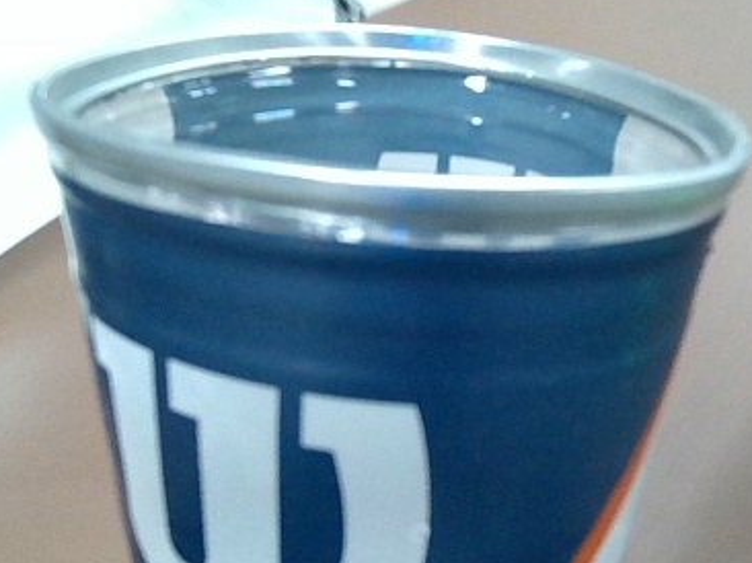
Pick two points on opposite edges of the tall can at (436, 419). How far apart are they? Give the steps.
Physical span ≈ 6.0 cm
Opposite edges: (120, 485), (669, 372)
Span in pixels = √((669 − 120)² + (485 − 372)²) = 561 px
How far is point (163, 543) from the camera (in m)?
0.09
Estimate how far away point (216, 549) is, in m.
0.08
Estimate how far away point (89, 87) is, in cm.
9.1
